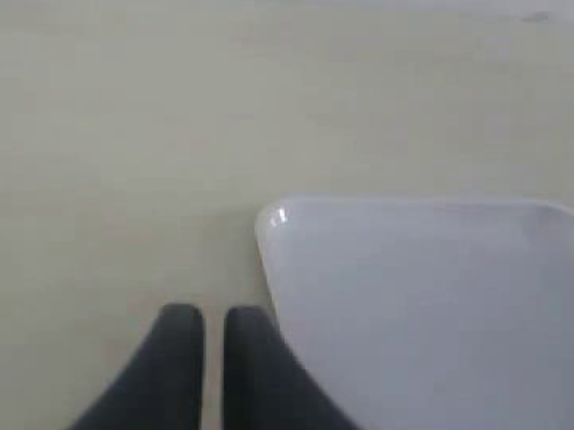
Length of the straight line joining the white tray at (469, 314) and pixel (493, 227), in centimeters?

7.8 centimeters

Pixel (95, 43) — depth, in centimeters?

55.5 centimeters

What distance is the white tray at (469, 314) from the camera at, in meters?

0.391 meters

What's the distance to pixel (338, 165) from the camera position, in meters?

0.479 meters

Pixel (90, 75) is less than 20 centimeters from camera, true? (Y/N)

N

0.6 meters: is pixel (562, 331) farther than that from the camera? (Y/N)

N

